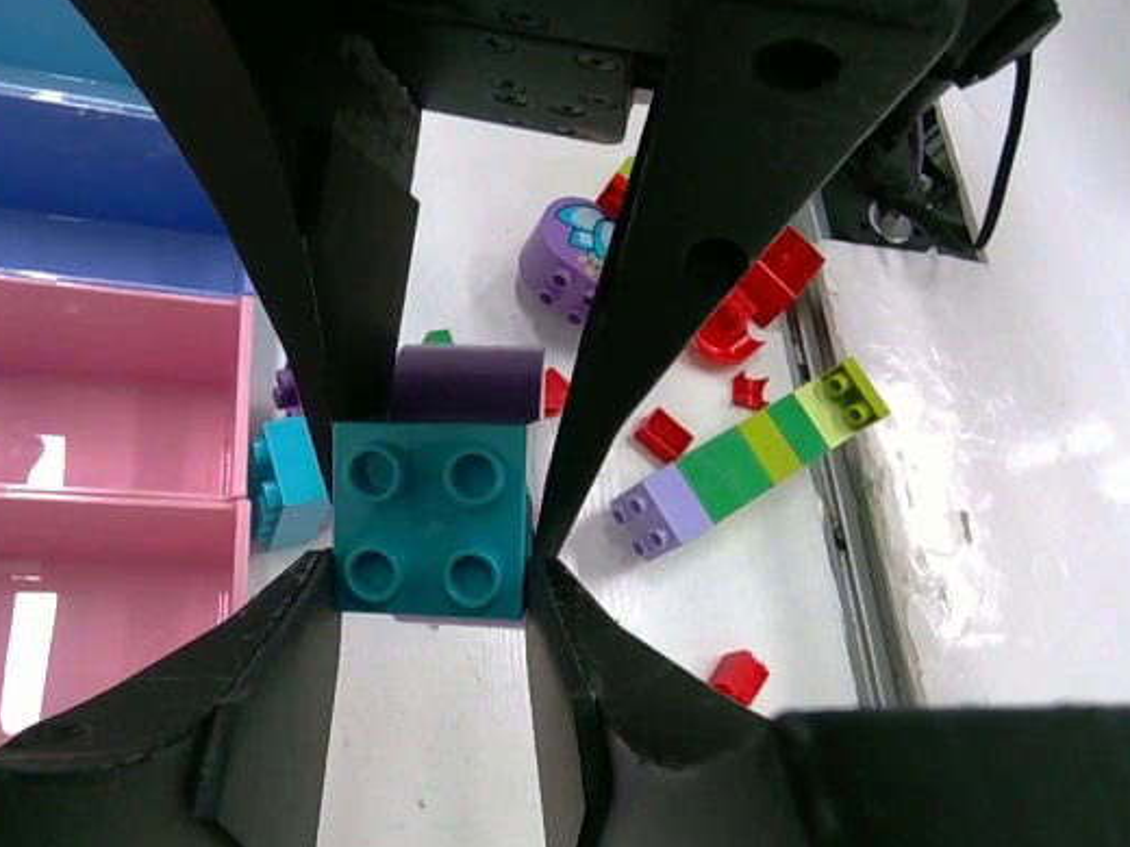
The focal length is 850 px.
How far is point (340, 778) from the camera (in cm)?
32.5
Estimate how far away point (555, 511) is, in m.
0.149
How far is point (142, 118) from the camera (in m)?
0.310
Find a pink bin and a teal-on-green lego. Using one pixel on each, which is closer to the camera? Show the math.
Pink bin: pixel (5, 459), depth ≈ 32.3 cm
Teal-on-green lego: pixel (429, 496), depth ≈ 13.4 cm
Depths: 13.4 < 32.3
Closer to the camera: teal-on-green lego
